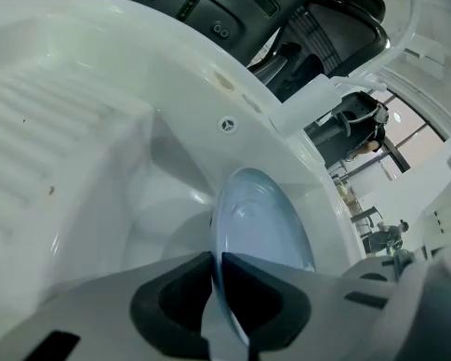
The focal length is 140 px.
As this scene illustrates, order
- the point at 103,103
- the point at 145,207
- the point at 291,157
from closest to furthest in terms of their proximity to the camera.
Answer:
the point at 103,103 → the point at 145,207 → the point at 291,157

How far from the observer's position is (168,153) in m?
0.20

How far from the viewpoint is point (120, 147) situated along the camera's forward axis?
98 millimetres

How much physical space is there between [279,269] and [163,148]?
200 millimetres

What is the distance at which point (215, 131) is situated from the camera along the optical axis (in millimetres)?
192

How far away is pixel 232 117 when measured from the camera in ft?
0.59

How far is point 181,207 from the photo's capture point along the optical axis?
21.2cm

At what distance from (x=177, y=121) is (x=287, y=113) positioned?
6.63 inches

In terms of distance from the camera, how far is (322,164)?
15.09 inches

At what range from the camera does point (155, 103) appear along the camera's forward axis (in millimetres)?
149

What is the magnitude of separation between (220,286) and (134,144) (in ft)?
0.50

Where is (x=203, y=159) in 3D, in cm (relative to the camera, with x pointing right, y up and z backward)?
(-3.4, 3.4, -22.2)

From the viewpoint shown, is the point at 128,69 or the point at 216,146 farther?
the point at 216,146

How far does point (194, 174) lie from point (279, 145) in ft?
0.50

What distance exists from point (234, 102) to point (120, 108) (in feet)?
0.43

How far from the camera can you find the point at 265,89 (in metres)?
0.24

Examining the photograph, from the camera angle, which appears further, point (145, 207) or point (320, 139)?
point (320, 139)

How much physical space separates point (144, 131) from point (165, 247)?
6.07 inches

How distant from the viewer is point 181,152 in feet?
0.67

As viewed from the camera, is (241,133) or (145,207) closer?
(145,207)

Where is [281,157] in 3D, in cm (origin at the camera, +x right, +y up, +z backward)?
(9.8, 4.2, -23.9)

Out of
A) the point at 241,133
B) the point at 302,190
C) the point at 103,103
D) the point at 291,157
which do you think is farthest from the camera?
the point at 302,190

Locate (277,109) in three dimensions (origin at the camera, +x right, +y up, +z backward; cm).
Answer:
(8.8, 12.0, -21.7)
